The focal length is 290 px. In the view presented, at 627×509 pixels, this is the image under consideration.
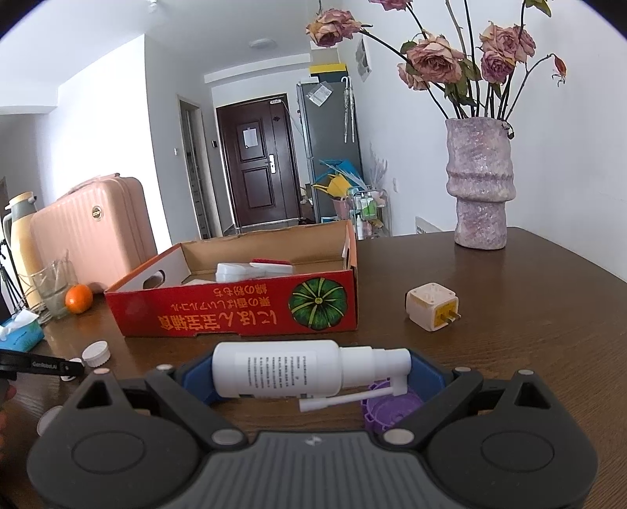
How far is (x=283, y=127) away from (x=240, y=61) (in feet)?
4.347

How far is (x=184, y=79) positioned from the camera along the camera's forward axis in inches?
111.24

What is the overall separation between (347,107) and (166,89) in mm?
2015

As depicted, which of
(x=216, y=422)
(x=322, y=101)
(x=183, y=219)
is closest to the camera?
(x=216, y=422)

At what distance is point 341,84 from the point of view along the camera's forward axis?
244.4 centimetres

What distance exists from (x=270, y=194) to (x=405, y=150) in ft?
11.274

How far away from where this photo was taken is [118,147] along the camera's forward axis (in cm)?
216.6

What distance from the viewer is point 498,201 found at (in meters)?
0.415

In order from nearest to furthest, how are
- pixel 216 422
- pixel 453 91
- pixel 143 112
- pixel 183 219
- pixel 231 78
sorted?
pixel 216 422 < pixel 453 91 < pixel 143 112 < pixel 183 219 < pixel 231 78

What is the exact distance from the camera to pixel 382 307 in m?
0.337

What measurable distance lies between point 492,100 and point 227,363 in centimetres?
52.0

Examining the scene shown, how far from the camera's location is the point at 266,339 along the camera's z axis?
1.002 ft

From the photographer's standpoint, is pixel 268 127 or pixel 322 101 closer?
pixel 322 101

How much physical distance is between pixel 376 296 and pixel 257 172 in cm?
454.8

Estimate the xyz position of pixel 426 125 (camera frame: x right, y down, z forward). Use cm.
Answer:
(48.7, -68.6, 107.5)

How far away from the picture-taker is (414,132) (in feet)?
4.064

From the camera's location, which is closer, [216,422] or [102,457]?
[102,457]

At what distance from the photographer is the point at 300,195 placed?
4576 millimetres

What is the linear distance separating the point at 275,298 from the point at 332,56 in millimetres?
3761

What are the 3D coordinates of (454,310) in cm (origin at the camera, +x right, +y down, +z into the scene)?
(14.4, 2.8, 27.8)

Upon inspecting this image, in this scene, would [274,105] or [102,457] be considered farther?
[274,105]

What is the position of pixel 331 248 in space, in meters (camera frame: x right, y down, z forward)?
(0.028, -0.058, 0.493)

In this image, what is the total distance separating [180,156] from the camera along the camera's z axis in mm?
2880
